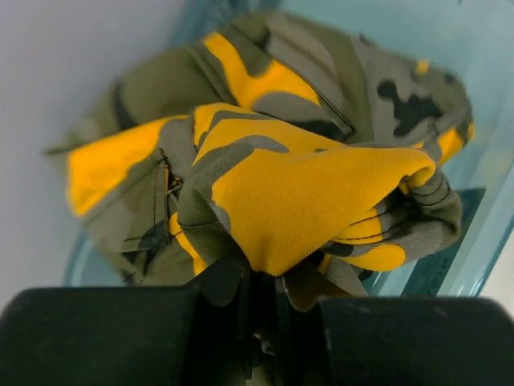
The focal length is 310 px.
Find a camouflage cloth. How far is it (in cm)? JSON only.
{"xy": [295, 186], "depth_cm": 9.8}
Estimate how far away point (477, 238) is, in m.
0.175
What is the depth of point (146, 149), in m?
0.198
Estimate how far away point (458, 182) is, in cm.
24.8
